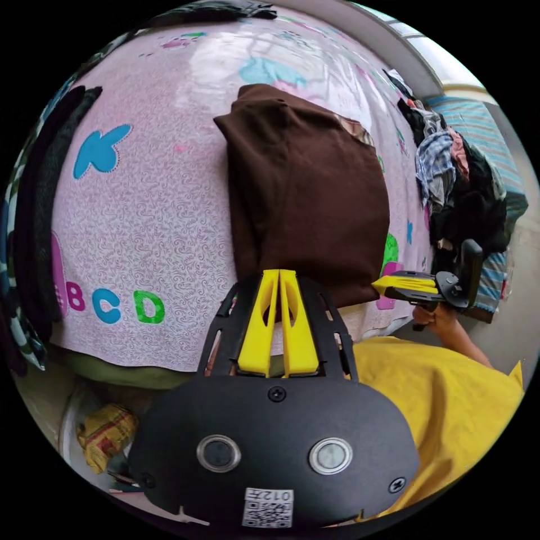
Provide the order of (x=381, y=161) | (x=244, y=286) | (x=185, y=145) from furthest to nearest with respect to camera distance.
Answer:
(x=381, y=161) → (x=185, y=145) → (x=244, y=286)

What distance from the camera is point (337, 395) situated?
0.146 ft

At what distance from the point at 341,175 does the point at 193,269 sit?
273 mm

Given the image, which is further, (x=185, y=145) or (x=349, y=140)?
(x=349, y=140)

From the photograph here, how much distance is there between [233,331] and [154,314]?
16.1 centimetres

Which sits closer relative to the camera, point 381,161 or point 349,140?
point 349,140

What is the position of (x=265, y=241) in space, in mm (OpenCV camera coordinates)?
(-8, -41, 194)

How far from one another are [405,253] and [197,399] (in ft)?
1.924

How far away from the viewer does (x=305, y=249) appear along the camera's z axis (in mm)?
216

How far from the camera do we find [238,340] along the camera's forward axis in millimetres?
71

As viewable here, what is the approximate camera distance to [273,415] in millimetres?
40

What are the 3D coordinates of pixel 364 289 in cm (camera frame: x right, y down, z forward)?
(17.4, 2.9, 26.9)

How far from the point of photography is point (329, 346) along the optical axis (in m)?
0.068

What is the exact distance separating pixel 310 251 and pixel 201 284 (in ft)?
0.502

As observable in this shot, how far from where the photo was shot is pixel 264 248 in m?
0.196

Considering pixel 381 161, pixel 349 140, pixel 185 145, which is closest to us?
pixel 185 145

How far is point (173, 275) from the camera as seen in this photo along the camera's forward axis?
0.169m

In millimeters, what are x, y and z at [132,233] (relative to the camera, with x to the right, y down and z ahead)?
(-169, -49, 143)

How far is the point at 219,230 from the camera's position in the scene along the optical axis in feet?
0.598

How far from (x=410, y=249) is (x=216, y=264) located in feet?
1.986

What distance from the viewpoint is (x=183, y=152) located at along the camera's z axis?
14.6cm

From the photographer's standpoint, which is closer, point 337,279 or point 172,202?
point 172,202

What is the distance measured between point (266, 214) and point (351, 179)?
0.184 metres
